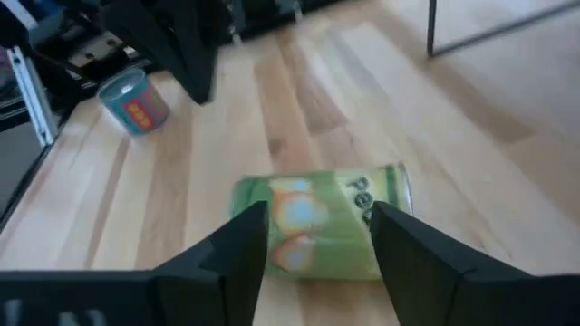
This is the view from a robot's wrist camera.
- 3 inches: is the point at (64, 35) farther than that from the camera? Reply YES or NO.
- YES
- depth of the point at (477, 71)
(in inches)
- about 11.6 inches
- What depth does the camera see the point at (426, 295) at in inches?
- about 2.8 inches
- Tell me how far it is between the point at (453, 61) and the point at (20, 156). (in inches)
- about 24.2 inches
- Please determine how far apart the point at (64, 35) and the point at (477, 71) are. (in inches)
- about 13.9 inches
